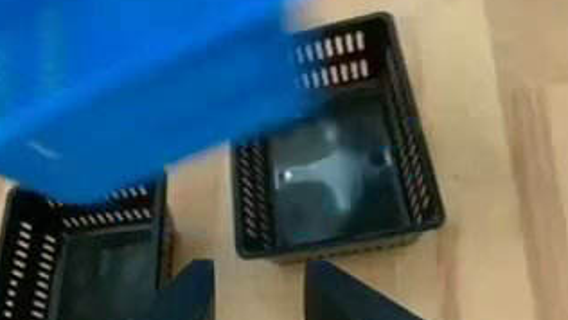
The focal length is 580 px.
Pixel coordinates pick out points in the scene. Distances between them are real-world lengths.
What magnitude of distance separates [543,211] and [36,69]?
28.6 cm

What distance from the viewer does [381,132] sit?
40.2 centimetres

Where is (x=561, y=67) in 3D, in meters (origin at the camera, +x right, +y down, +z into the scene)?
(0.176, -0.059, 0.401)

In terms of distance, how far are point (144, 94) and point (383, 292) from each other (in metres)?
0.240

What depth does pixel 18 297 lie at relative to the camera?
0.349 m

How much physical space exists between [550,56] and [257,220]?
0.726 feet

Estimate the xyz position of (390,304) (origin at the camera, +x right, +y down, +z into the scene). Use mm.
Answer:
(15, 21, 85)

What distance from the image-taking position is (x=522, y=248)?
0.344 meters

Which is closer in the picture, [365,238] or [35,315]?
[365,238]

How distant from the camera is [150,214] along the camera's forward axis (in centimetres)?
38.4

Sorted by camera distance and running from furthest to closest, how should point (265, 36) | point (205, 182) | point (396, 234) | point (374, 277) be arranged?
point (205, 182) → point (374, 277) → point (396, 234) → point (265, 36)

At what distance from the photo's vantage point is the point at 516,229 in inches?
13.83

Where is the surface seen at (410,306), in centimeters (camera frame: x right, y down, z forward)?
(7.1, 8.4, 33.9)

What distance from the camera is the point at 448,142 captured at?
0.389m

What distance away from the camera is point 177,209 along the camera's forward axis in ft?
1.326

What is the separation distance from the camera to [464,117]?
396 mm

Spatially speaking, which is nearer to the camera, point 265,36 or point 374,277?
point 265,36

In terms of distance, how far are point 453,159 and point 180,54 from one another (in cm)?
27.5

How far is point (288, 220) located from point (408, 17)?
181 millimetres

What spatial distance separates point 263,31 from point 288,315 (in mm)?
237

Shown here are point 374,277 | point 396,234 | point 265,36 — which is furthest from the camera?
point 374,277

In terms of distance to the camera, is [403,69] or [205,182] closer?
[403,69]

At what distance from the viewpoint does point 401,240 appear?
0.326m
